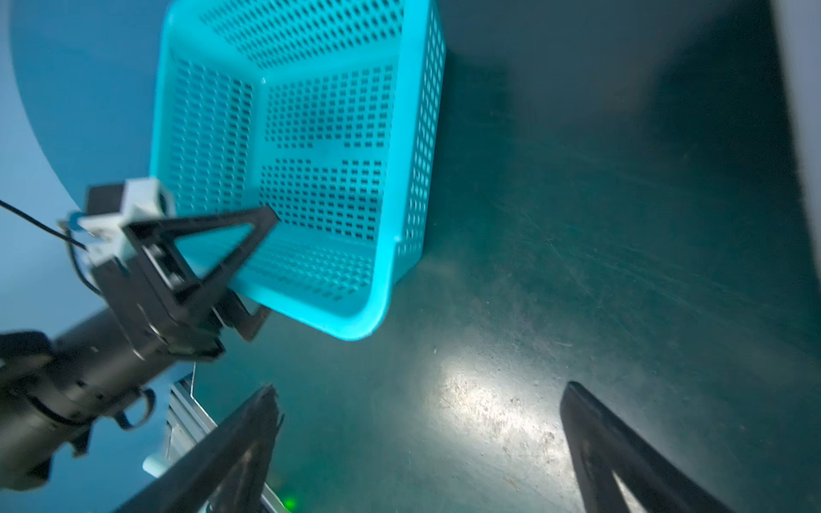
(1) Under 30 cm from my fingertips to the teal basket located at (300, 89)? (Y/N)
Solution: N
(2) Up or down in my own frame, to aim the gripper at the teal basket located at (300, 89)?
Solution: up
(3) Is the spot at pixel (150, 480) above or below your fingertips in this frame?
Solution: below
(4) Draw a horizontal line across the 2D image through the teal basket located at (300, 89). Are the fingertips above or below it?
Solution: below
